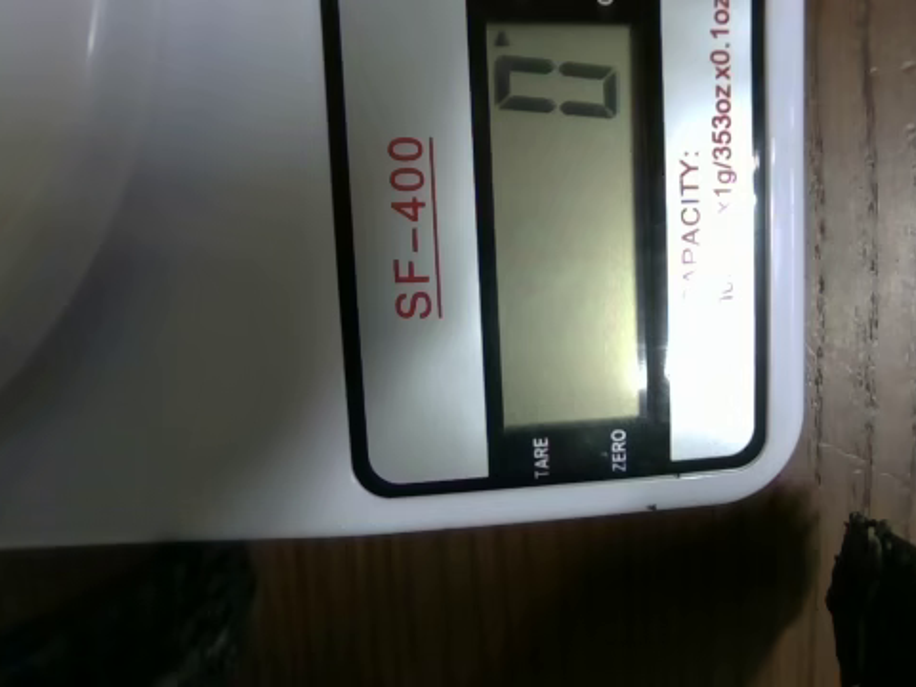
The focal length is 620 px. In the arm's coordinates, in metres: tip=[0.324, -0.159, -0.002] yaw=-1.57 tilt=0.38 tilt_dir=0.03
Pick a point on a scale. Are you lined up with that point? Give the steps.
Scale: at (373, 258)
Where the gripper would land: (542, 538)
Gap right in the picture ≈ -0.022 m
Gap up in the picture ≈ 0.045 m
Picture right, in the arm's axes = (cos(yaw), sin(yaw)) = (cos(-1.57), sin(-1.57)) = (0.001, -1.000)
Picture up, in the arm's axes = (-sin(yaw), cos(yaw)) = (1.000, 0.001)
Move = gap right · picture right + gap up · picture up = -0.022 · (0.001, -1.000) + 0.045 · (1.000, 0.001) = (0.045, 0.022) m
Goal = tip + move = (0.324, -0.159) + (0.045, 0.022) = (0.369, -0.137) m
Distance to move = √(0.045² + 0.022²) = 0.050 m
Lined up (within 0.02 m)? 0.050 ≥ 0.02, so no
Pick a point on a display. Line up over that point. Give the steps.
Display: at (558, 63)
Where the gripper would land: (542, 538)
Gap right in the picture ≈ 0.002 m
Gap up in the picture ≈ 0.072 m
Picture right, in the arm's axes = (cos(yaw), sin(yaw)) = (cos(-1.57), sin(-1.57)) = (0.001, -1.000)
Picture up, in the arm's axes = (-sin(yaw), cos(yaw)) = (1.000, 0.001)
Move = gap right · picture right + gap up · picture up = 0.002 · (0.001, -1.000) + 0.072 · (1.000, 0.001) = (0.072, -0.002) m
Goal = tip + move = (0.324, -0.159) + (0.072, -0.002) = (0.396, -0.161) m
Distance to move = √(0.072² + (-0.002)²) = 0.072 m
Lined up before the move (within 0.02 m)? 0.072 ≥ 0.02, so no
